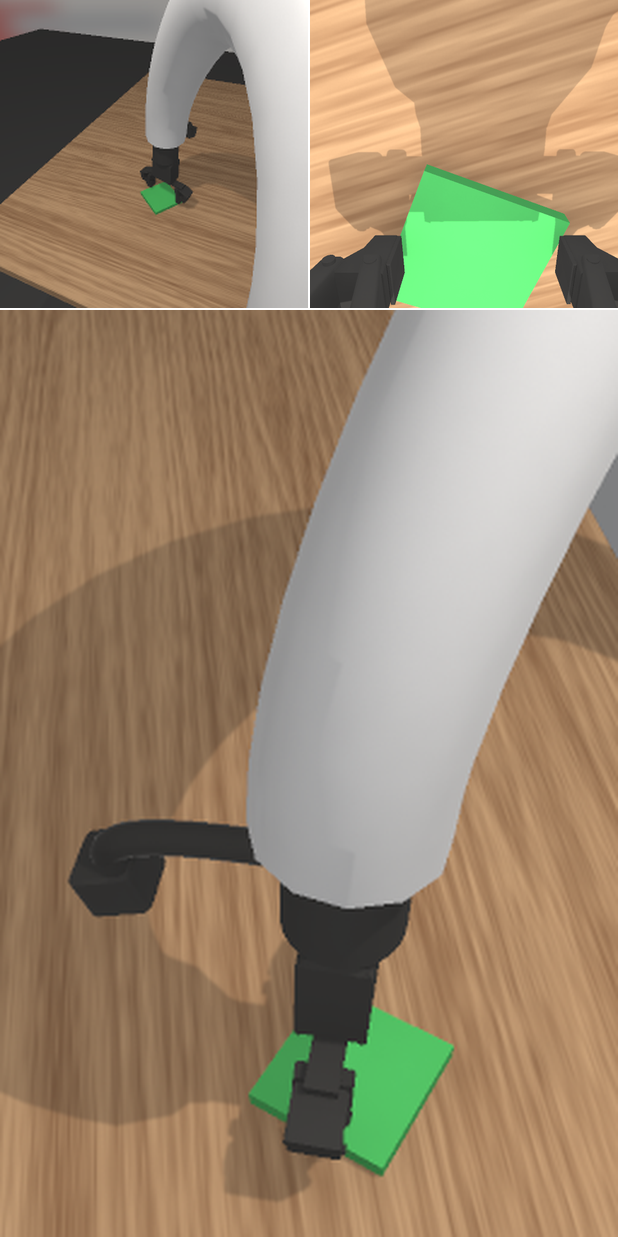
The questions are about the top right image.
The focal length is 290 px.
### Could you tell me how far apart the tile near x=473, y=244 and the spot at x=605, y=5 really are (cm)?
I get 11.6 cm.

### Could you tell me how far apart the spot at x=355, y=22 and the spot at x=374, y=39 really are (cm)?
I get 0.9 cm.

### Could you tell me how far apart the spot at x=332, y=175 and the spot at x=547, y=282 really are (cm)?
I get 12.1 cm.

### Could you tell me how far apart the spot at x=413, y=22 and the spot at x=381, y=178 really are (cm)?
I get 6.9 cm.

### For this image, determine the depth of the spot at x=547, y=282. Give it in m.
Maybe 0.152 m.

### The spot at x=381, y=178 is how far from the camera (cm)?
Estimated at 13.5 cm.

